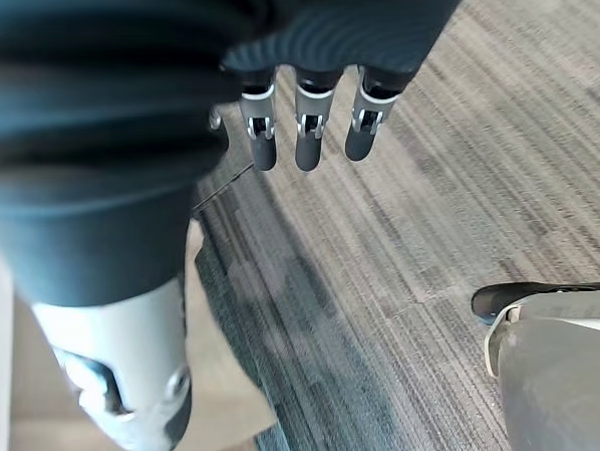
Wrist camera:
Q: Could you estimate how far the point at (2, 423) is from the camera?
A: The estimated depth of the point at (2, 423) from the camera is 19.9 centimeters.
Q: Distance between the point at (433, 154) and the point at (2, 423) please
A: From the point at (433, 154) to the point at (2, 423) it is 67.4 centimeters.
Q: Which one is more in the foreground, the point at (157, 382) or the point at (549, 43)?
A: Checking the point at (157, 382) against the point at (549, 43), the one with less depth is the point at (157, 382).
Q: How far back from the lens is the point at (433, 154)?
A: Measured from the camera, the point at (433, 154) is 59.5 centimeters away.
